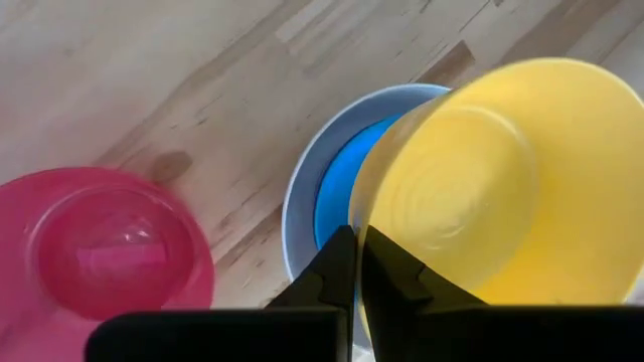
Prompt: The spot at pixel column 78, row 109 and the spot at pixel column 342, row 284: which is further from the camera?
Response: the spot at pixel column 78, row 109

Prompt: The spot at pixel column 602, row 51 is how far from the camera?
Response: 28.8 centimeters

Prompt: What's the depth of the spot at pixel column 559, row 227 in this frame?
Response: 14.7 centimeters

Prompt: Need to know the nearer one: the spot at pixel column 469, row 75 or the spot at pixel column 59, row 299.
Response: the spot at pixel column 59, row 299

Prompt: What's the camera's distance to the spot at pixel column 187, row 293?
Response: 21.5 centimeters

